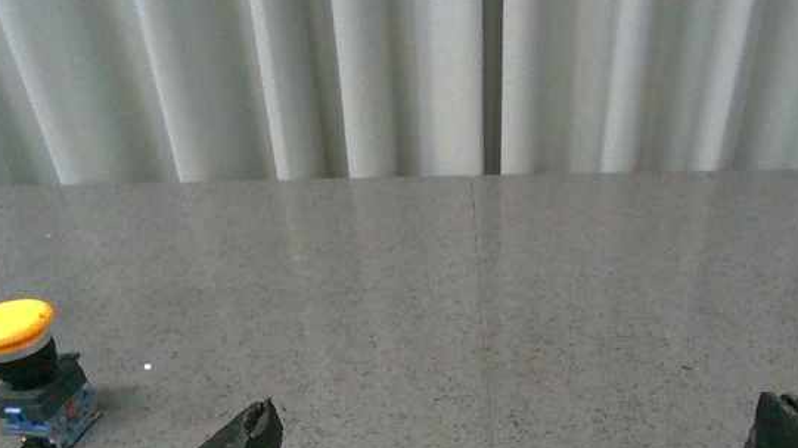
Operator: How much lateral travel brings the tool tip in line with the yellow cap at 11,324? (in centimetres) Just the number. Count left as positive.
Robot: +21.5
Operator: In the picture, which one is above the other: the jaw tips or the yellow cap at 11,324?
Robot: the yellow cap at 11,324
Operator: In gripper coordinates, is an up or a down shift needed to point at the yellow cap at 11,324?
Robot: down
